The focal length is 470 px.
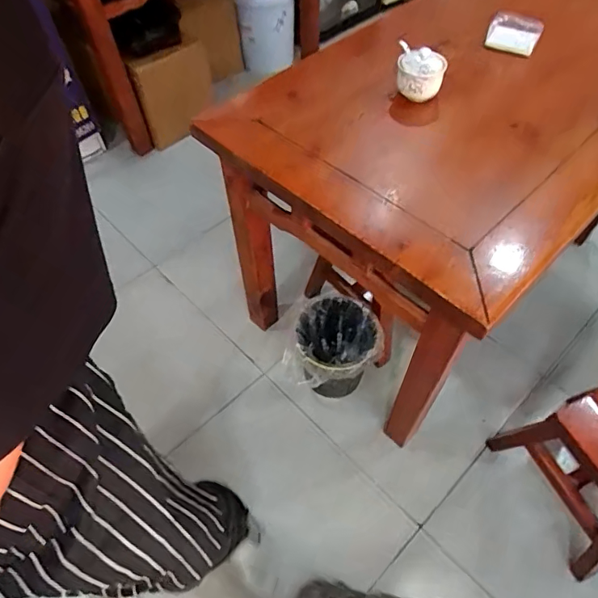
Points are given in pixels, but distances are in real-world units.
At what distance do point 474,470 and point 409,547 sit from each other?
0.273m

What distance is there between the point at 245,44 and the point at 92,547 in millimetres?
2416

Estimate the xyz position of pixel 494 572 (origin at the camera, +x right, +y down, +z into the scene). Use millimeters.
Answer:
(478, 670, 1147)

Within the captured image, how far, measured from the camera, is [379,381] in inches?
56.60

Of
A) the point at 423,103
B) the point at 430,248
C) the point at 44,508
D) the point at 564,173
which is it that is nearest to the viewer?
the point at 44,508

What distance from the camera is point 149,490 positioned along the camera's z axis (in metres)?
0.567

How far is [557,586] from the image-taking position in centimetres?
112.8

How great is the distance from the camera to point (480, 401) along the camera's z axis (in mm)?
1344

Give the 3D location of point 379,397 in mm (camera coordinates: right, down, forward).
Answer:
(242, 295, 1410)

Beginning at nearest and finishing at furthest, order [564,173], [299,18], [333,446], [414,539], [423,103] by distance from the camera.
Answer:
[564,173]
[423,103]
[414,539]
[333,446]
[299,18]

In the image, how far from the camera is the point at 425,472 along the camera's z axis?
1.277 metres

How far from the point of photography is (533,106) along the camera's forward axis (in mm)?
1140

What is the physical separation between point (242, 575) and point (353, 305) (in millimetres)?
710

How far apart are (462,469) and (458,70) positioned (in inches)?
40.81

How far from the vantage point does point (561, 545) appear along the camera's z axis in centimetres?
117.3

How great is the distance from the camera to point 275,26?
2345 mm

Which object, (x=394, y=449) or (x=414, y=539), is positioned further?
(x=394, y=449)

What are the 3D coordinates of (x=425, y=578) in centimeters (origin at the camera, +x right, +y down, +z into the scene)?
(30.6, 67.5, 113.2)

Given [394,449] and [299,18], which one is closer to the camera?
[394,449]

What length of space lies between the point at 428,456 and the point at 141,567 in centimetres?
92.1

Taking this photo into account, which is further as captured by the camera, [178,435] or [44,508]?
[178,435]

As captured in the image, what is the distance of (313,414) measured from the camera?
1.342m

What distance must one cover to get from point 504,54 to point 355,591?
130.7cm
